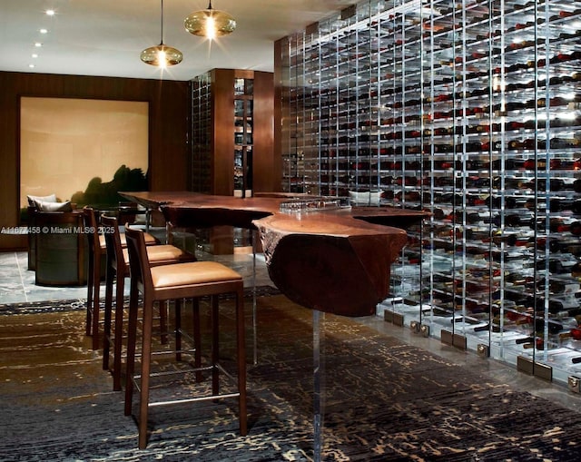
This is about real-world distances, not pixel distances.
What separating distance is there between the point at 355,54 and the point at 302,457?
14.0 ft

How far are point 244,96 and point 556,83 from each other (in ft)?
22.5

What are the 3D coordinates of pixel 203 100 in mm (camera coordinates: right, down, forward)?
(-1415, -2134, 10750)

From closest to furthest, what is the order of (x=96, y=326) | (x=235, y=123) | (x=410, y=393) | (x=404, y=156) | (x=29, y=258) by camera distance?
(x=410, y=393)
(x=96, y=326)
(x=404, y=156)
(x=29, y=258)
(x=235, y=123)

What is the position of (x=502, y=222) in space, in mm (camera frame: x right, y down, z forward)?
(1411, -54, 4383)

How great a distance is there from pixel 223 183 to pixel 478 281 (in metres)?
6.23

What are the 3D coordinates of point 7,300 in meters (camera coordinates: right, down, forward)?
(-2.75, 0.68, 6.41)

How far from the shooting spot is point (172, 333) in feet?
13.8

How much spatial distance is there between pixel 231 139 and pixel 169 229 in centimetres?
497

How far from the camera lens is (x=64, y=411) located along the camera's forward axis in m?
3.38

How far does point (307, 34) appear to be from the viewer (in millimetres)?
7168

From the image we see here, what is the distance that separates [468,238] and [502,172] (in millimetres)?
565

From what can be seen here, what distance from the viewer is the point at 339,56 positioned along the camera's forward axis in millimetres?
6426

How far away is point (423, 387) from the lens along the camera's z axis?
3807 mm

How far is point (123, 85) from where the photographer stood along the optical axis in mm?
11461

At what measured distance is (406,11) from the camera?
5355mm

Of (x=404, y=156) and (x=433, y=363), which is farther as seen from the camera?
(x=404, y=156)

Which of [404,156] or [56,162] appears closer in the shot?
[404,156]

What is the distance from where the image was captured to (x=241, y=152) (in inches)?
409

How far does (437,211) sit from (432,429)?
7.32 ft

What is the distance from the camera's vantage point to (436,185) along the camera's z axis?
16.6 feet

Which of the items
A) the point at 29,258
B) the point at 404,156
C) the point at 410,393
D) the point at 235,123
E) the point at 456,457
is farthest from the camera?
the point at 235,123
